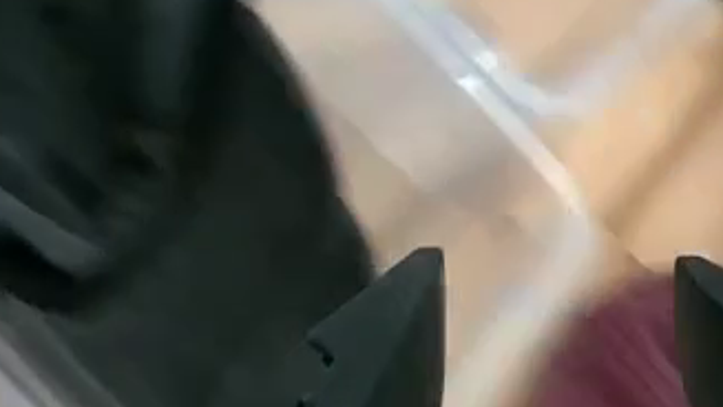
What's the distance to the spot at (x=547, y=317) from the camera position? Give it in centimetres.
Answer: 41.3 centimetres
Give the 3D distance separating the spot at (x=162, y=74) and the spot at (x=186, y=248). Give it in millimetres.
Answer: 73 millimetres
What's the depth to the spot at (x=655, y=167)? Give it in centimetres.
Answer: 47.4 centimetres
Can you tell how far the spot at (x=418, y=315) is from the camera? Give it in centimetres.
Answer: 8.3 centimetres
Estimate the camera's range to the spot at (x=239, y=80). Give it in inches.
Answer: 12.5 inches
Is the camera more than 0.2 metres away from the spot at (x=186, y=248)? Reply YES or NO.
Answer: YES
